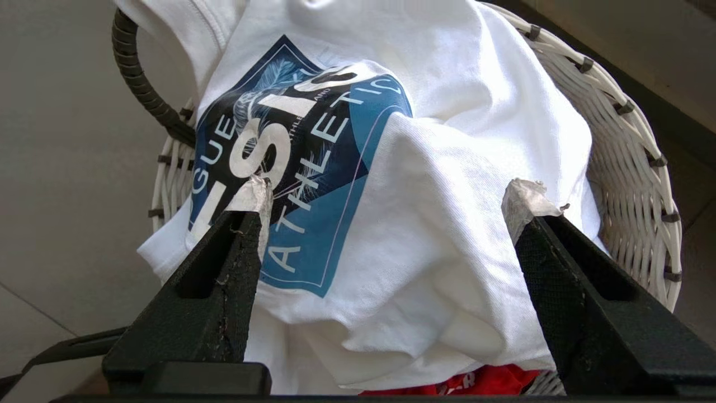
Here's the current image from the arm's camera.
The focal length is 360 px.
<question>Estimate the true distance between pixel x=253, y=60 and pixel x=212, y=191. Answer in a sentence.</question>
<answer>The distance of pixel x=253, y=60 from pixel x=212, y=191 is about 9.2 centimeters.</answer>
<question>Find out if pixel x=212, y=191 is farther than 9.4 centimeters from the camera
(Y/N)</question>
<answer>Y</answer>
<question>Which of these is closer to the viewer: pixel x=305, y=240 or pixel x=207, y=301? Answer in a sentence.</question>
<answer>Of pixel x=207, y=301 and pixel x=305, y=240, the one nearer the lens is pixel x=207, y=301.</answer>
